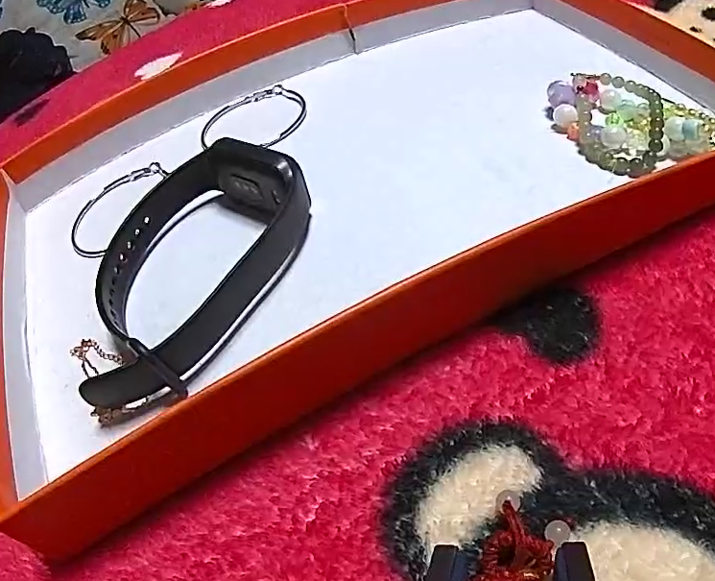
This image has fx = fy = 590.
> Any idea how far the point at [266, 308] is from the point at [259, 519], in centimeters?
Approx. 6.6 centimeters
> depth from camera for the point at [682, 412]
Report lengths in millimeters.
Approx. 129 millimeters
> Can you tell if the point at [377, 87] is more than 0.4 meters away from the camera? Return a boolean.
False
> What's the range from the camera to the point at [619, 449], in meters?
Approx. 0.127 meters
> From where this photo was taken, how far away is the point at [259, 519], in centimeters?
Approx. 13.6 centimeters
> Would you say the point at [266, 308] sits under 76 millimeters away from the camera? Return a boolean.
False
